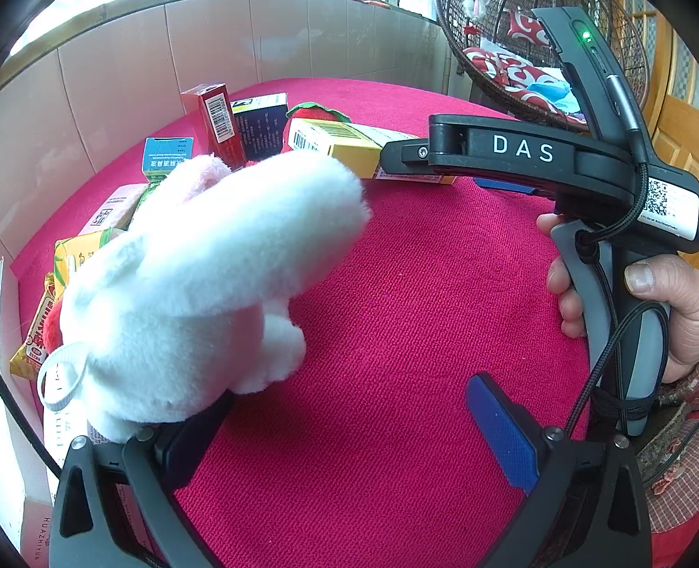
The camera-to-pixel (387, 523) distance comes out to 8 centimeters.
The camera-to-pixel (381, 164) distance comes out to 13 centimeters.
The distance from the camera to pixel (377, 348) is 13 centimeters.
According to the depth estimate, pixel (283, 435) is 10 centimeters from the camera.
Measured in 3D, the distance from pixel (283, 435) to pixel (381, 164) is 13 centimeters.
